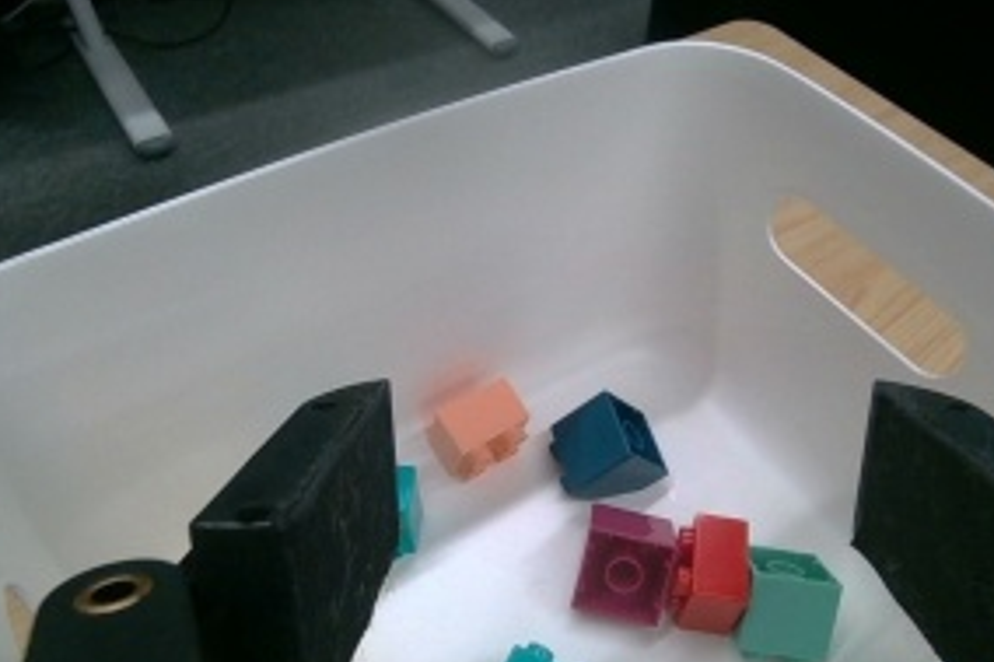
1. A sideways reach starts at the orange brick near x=481, y=429 and ends at the red brick near x=715, y=569. Which image direction is that, right or left?
Right.
2. To swap the mint brick near x=789, y=607 and the magenta brick near x=628, y=562, which way should someone at the camera slide the magenta brick near x=628, y=562, right or left?
Right.
3. Does the mint brick near x=789, y=607 come after or before the image centre in a left-to-right scan?
After.
